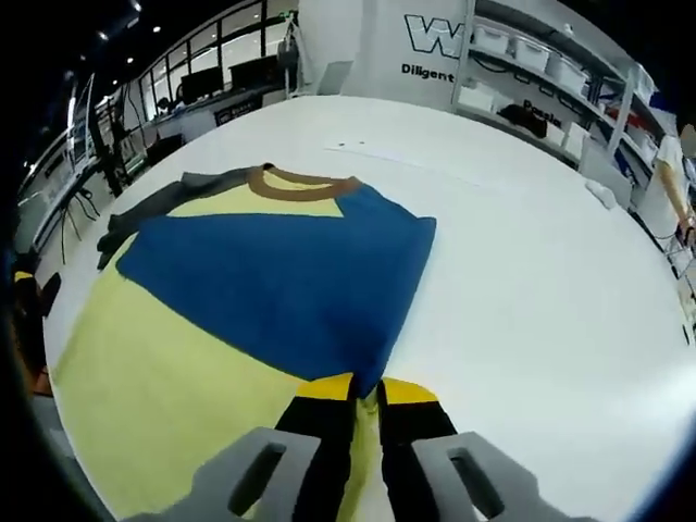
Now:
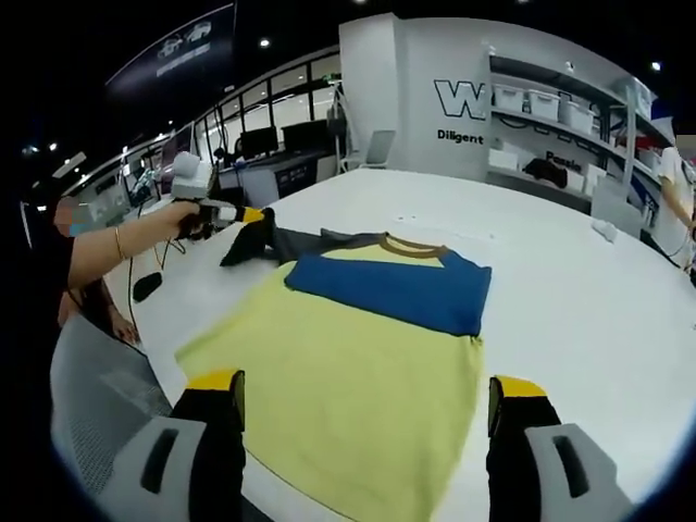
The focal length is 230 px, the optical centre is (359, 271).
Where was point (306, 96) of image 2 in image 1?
[258, 33]
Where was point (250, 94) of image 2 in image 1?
[199, 38]
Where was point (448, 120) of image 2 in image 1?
[416, 55]
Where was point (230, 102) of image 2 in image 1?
[177, 50]
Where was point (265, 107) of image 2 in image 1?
[215, 49]
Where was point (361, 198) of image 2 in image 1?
[291, 125]
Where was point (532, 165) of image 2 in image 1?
[508, 110]
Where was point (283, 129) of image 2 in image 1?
[230, 69]
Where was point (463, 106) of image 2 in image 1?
[435, 42]
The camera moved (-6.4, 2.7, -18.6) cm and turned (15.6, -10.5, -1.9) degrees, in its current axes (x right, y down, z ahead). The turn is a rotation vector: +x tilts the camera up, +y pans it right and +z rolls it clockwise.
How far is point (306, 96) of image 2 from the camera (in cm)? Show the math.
Match in image 1: (258, 33)
Lens distortion: too large to triangulate
Depth ≈ 291.9 cm
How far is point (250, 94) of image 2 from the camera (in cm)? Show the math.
Match in image 1: (199, 38)
Lens distortion: too large to triangulate
Depth ≈ 324.7 cm
